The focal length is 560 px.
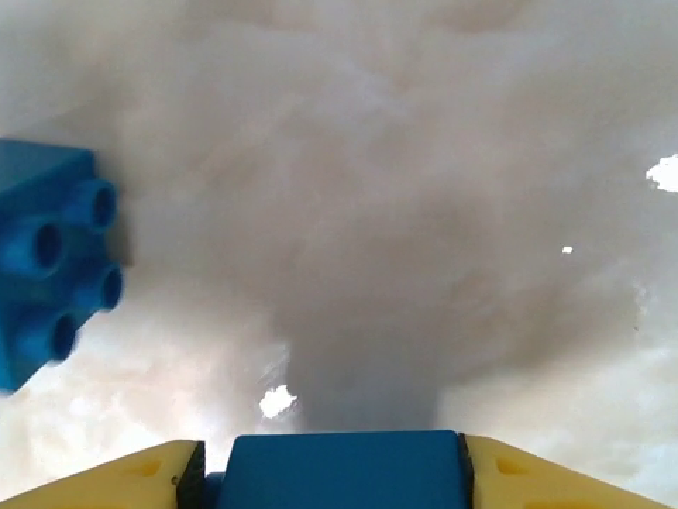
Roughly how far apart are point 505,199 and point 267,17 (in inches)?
1.88

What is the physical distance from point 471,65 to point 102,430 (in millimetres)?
113

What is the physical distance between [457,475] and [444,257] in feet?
0.12

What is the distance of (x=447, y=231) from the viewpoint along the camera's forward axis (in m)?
0.10

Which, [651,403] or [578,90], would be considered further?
[651,403]

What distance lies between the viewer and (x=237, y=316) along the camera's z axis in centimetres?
11.0

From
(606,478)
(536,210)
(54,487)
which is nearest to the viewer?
(54,487)

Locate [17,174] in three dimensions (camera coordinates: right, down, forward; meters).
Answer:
(-0.050, -0.012, 0.084)

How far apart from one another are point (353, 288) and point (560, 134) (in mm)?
44

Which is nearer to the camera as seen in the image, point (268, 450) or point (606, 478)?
point (268, 450)

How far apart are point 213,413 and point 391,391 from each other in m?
0.04

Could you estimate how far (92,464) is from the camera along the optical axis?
13.5 cm

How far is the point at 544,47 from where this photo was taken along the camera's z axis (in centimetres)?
8.2

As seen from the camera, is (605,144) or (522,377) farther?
(522,377)

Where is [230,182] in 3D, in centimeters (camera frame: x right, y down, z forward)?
(-1.9, -1.3, 9.8)

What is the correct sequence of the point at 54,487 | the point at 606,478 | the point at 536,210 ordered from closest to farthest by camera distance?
1. the point at 54,487
2. the point at 536,210
3. the point at 606,478

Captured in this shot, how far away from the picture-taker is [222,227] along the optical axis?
0.333ft

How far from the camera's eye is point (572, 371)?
0.10 meters

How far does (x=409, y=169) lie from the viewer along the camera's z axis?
0.09 meters

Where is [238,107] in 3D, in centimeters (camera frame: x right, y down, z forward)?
(-1.7, -2.4, 9.2)

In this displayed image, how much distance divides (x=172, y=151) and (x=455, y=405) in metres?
0.07

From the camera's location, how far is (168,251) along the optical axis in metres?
0.10

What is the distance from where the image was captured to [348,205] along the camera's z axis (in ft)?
0.32
